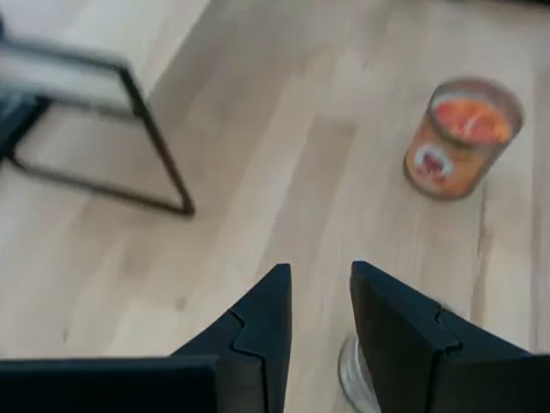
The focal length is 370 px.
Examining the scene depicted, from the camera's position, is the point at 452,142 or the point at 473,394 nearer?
the point at 473,394

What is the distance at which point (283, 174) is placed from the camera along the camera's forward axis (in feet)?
1.26

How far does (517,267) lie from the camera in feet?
1.08

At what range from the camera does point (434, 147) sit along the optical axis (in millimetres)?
319

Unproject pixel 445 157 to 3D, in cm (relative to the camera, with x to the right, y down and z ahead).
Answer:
(14.7, -4.2, 31.7)

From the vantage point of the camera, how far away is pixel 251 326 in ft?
0.22

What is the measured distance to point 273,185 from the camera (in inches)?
14.96

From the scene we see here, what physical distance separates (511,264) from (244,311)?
0.34m

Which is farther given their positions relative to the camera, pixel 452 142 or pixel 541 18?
pixel 541 18

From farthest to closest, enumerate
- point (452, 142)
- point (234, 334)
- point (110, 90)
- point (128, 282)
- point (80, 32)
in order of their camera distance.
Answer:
point (128, 282) > point (452, 142) > point (80, 32) > point (110, 90) > point (234, 334)

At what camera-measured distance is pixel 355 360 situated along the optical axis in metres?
0.30

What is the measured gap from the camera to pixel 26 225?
36.5cm

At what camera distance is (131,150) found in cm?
40.6

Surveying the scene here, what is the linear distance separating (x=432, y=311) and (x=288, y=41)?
47.4cm

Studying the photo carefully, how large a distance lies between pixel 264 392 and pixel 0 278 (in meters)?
0.38

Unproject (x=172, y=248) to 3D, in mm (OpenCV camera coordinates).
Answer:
(-96, 39, 349)

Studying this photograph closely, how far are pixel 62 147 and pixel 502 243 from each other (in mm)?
463

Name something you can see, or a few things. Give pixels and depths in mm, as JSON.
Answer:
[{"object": "orange jar", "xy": [460, 135], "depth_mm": 294}]
